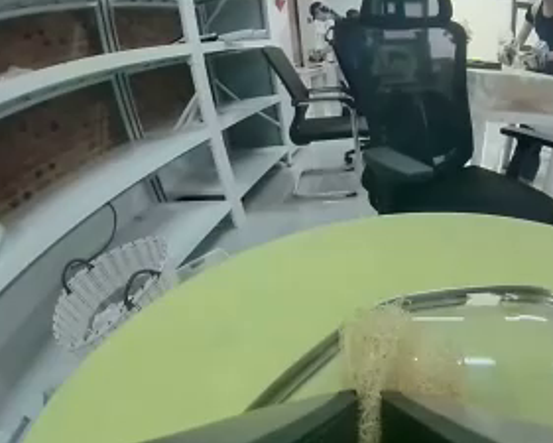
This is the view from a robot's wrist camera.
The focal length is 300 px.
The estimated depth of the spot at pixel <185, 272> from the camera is 1.40 m.
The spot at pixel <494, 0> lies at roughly 3.74 m from the camera.
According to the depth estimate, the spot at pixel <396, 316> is 0.12 m from the camera.
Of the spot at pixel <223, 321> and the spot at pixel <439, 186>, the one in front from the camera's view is the spot at pixel <223, 321>.
